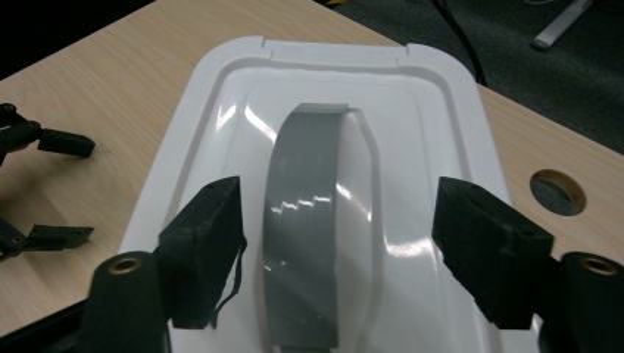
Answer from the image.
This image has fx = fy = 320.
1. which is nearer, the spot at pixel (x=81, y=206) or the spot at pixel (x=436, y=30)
spot at pixel (x=81, y=206)
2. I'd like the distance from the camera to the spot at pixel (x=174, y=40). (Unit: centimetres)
41.2
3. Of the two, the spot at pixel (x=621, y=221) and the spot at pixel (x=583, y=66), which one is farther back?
spot at pixel (x=583, y=66)
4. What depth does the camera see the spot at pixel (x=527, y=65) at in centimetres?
131.2
